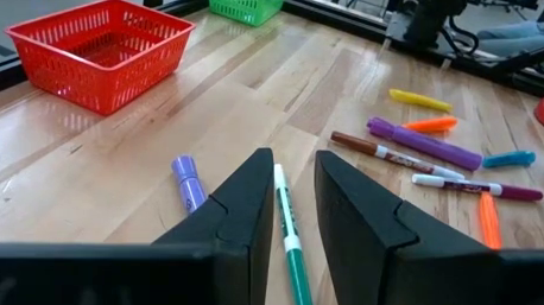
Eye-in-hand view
**Question:** Does sliding the green marker located at (296, 266) across to the purple marker located at (425, 145) bring it closer to the camera or take it farther from the camera?
a. closer
b. farther
**Answer:** b

**Question:** To reach the red basket located at (101, 50), does the green marker located at (296, 266) need to go left or right, judging by the image?
a. right
b. left
**Answer:** b

**Question:** Direction in the image for moving the green marker located at (296, 266) to the purple marker located at (425, 145)? Select up or down.
a. down
b. up
**Answer:** b

